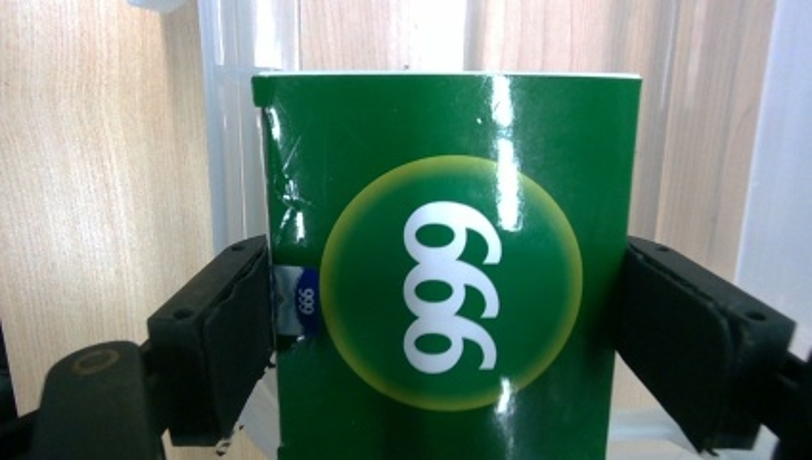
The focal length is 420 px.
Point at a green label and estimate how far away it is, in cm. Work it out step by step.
Position in the image: (452, 282)
Endpoints: (320, 282), (581, 282)
Span in pixels = 581 - 320 = 261 px
Actual span ~ 5.2 cm
Depth = focal length * actual span / span in pixels = 420 * 5.2 / 261 = 8.4 cm
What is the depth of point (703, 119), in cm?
20.5
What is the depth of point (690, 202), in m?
0.211
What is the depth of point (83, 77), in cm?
17.2
